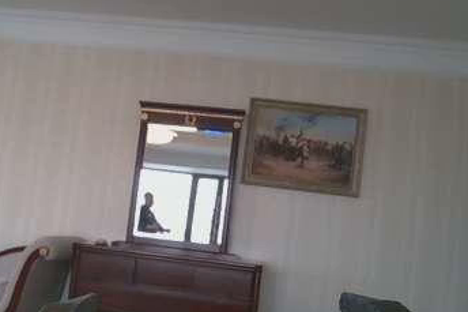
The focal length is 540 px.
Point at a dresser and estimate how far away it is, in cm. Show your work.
Pixel: (169, 299)
Opposite edges: (69, 288), (256, 308)
Size in the image = sqrt((256 - 69)^2 + (308 - 288)^2) = 188 px
Physical size: about 112.9 cm
Depth = focal length * physical size / size in the image = 540 * 112.9 / 188 = 324.3 cm
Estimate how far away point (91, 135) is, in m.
3.827
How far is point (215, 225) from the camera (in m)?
3.661
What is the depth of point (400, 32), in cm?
353.1
